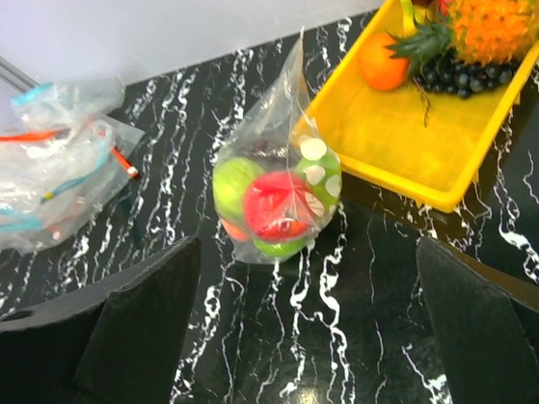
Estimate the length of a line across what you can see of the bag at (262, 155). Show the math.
Physical size ≈ 13.3 cm
Edges: (214, 169), (321, 138)
Size in pixels = sqrt((321 - 214)^2 + (169 - 138)^2) = 111 px
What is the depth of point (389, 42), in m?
0.523
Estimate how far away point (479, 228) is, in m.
0.435
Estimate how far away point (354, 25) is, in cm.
68.7
